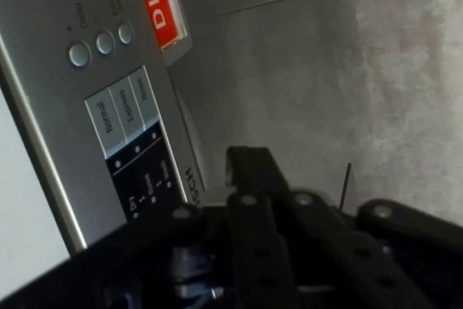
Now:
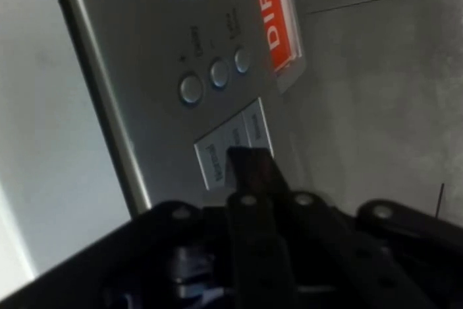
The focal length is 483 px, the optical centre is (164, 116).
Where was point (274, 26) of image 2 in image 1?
[159, 9]
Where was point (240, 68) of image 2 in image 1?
[124, 40]
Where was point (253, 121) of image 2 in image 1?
[138, 84]
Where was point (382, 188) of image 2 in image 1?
[298, 171]
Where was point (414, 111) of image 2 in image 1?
[322, 100]
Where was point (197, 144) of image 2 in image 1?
[87, 100]
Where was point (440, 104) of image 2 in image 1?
[344, 92]
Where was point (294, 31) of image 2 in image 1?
[178, 14]
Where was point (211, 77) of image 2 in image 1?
[96, 46]
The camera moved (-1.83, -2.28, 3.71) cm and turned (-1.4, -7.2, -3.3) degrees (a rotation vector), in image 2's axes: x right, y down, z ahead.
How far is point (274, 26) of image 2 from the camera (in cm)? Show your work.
In image 1: (159, 9)
Lens distortion: small
With the camera's turn undone = (159, 9) rotated by (1.4, 7.2, 3.3) degrees = (227, -3)
Disparity in x = 227 - 274 = -47 px
Pixels from centre = 227 - 164 = 63 px
Depth = (focal length × move right - pixels from centre × move ahead) / disparity = (483 × (-1.83) - 63 × 3.71) / (-47) = (-883.89 - 233.73) / (-47) = -1117.62 / (-47) = 23.8 cm
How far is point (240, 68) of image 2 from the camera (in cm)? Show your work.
In image 1: (124, 40)
Lens distortion: small
With the camera's turn undone = (124, 40) rotated by (1.4, 7.2, 3.3) degrees = (190, 28)
Disparity in x = 190 - 240 = -50 px
Pixels from centre = 190 - 164 = 26 px
Depth = (focal length × move right - pixels from centre × move ahead) / disparity = (483 × (-1.83) - 26 × 3.71) / (-50) = (-883.89 - 96.46) / (-50) = -980.35 / (-50) = 19.6 cm
